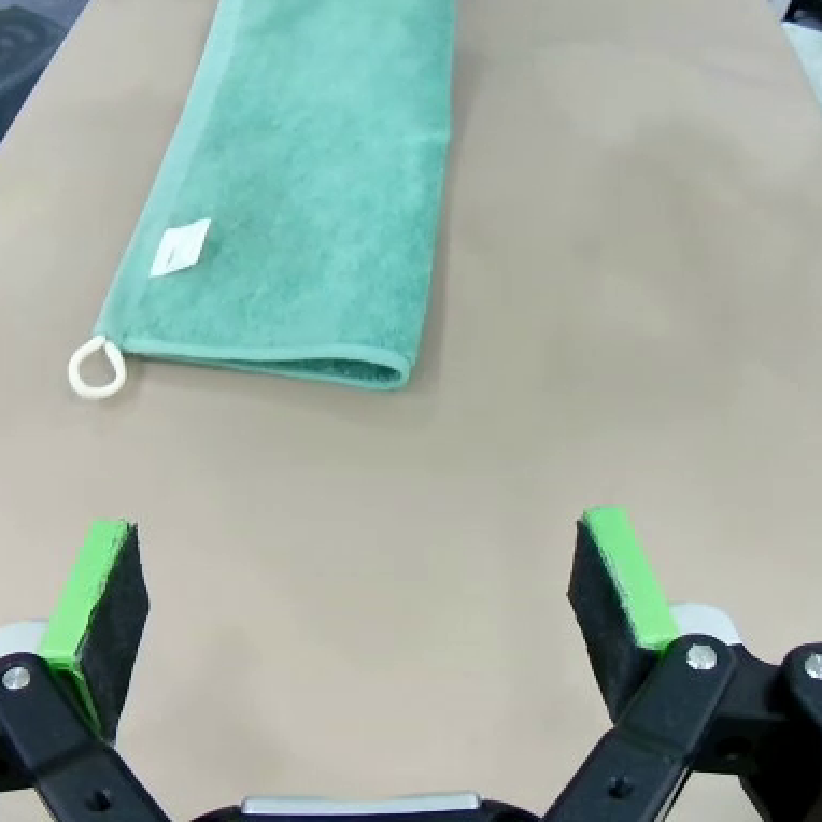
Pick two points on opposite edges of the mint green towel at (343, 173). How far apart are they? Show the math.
Actual span ≈ 16.9 cm
Endpoints: (168, 150), (441, 187)
Span in the image = √((441 - 168)² + (187 - 150)²) = 275 px
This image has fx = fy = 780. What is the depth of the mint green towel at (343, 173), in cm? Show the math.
Distance from the camera = focal length × actual span / span in the image = 780 × 16.9 / 275 = 47.9 cm
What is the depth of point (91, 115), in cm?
48.8
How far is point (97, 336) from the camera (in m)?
0.385
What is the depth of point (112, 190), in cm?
44.8
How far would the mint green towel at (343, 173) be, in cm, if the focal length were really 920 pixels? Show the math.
Distance from the camera = focal length × actual span / span in the image = 920 × 16.9 / 275 = 56.5 cm
